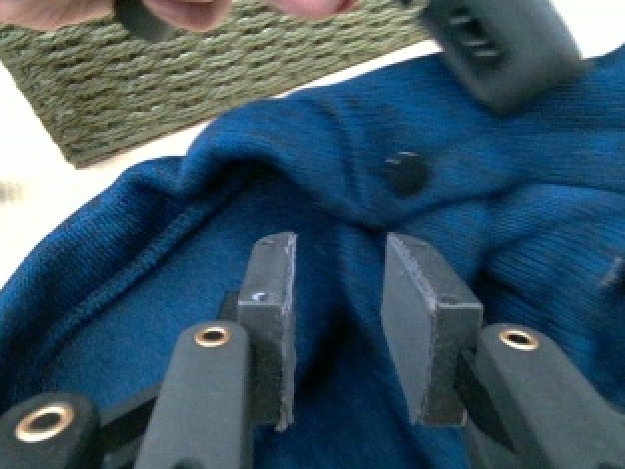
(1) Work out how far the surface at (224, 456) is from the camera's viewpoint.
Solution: ~0.047 meters
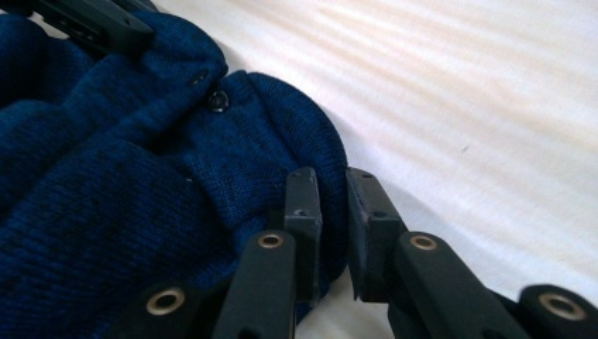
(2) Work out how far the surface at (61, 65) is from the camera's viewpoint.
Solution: ~0.125 meters
